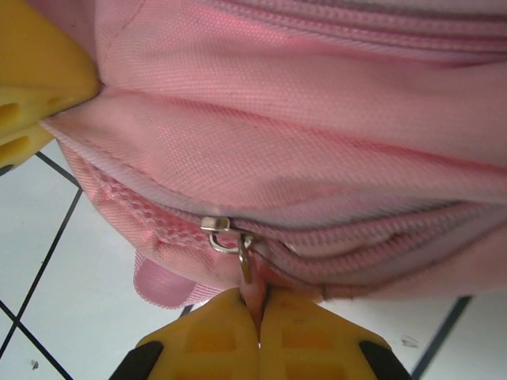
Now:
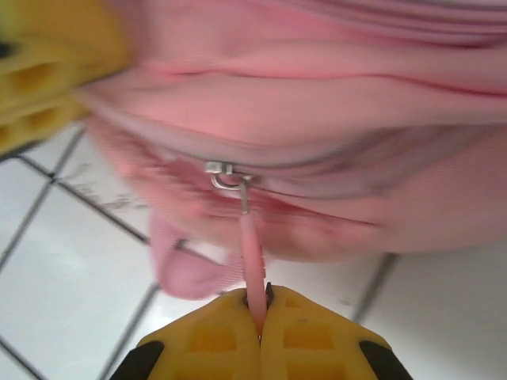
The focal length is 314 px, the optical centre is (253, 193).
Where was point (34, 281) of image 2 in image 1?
[70, 293]
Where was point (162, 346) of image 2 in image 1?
on the gripper
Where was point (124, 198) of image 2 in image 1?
hidden
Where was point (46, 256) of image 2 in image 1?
[80, 268]
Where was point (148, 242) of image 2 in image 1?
hidden
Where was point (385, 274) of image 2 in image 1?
[460, 312]
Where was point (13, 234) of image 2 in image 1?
[48, 244]
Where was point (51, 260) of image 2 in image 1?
[84, 272]
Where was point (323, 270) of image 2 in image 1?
[379, 302]
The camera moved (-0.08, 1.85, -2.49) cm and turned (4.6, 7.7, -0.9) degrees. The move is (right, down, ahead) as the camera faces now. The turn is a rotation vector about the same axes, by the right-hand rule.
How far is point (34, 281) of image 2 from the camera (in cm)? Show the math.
Same point in image 1: (70, 293)
Lens distortion: small
Without the rotation = (70, 293) rotated by (-4.6, -7.7, 0.9) degrees = (-1, 329)
Shift in y = 329 - 281 = 48 px
Pixels from centre = 329 - 193 = 136 px
Depth = (focal length * move down - pixels from centre * move ahead) / shift = (314 * 1.85 - 136 * (-2.49)) / 48 = (580.9 - (-338.64)) / 48 = 919.54 / 48 = 19.2 cm
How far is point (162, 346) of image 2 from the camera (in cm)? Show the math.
Same point in image 1: it moves with the camera, so can't triangulate
Depth by eye ≈ 6.2 cm
